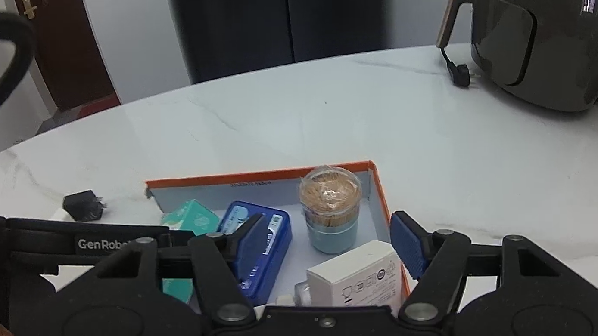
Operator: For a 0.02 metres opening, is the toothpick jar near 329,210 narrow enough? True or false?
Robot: False
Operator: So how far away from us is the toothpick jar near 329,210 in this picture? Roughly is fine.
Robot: Around 0.23 metres
